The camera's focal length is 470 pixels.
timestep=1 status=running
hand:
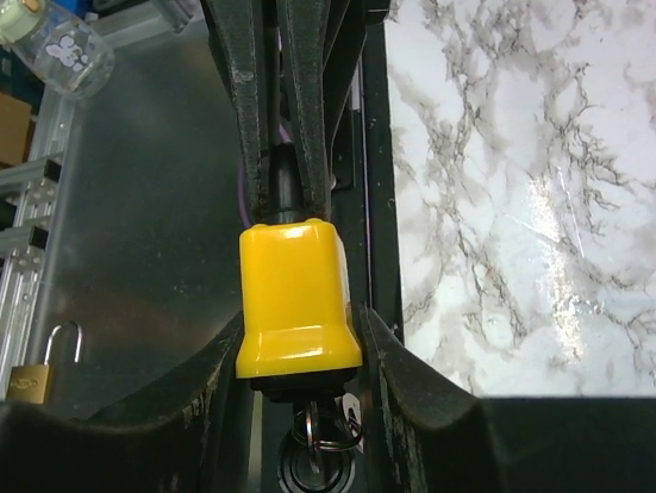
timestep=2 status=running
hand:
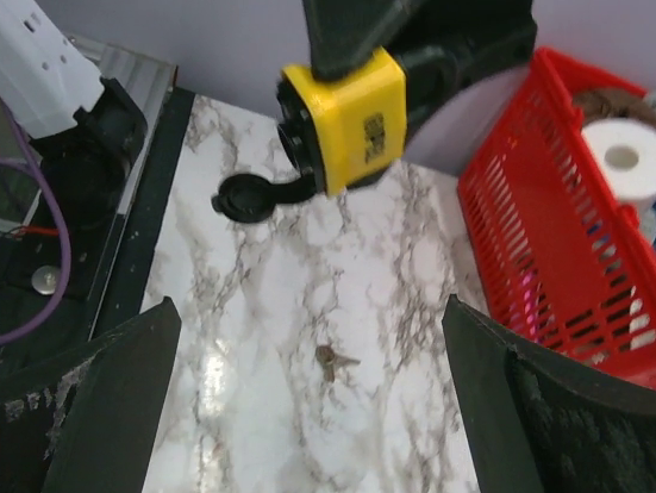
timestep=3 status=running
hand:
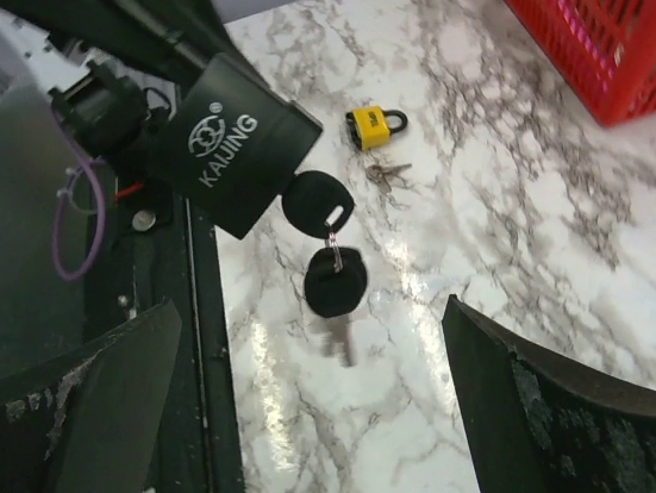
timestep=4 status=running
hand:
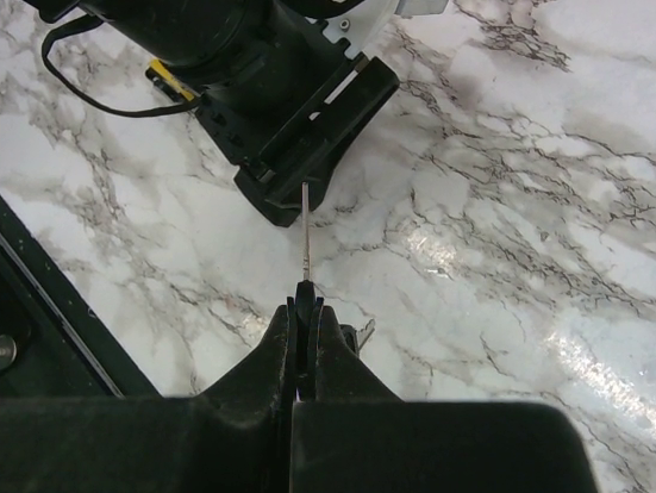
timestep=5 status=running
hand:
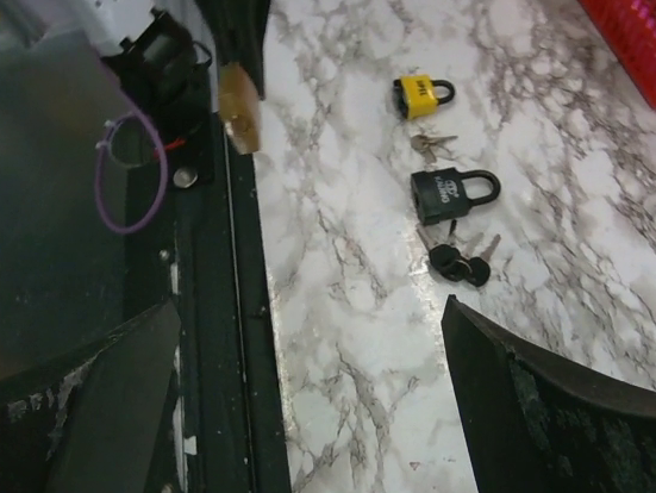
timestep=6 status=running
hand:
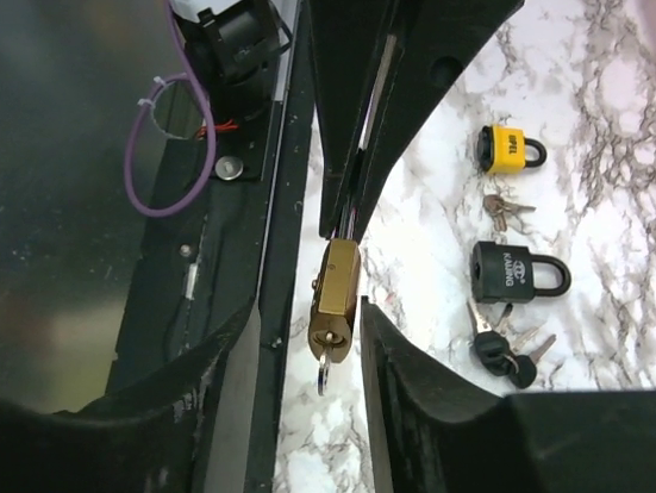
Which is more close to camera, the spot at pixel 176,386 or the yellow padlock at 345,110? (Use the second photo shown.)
Going with the yellow padlock at 345,110.
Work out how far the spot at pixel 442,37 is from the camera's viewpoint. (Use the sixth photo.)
It's 4.4 inches away.
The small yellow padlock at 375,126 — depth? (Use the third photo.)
Somewhere near 21.2 inches.
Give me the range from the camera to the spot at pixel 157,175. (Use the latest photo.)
About 19.9 inches.
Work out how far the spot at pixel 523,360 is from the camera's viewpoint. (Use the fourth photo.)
The spot at pixel 523,360 sits about 11.6 inches away.
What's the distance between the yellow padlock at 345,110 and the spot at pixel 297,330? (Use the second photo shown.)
15.4 inches or so.
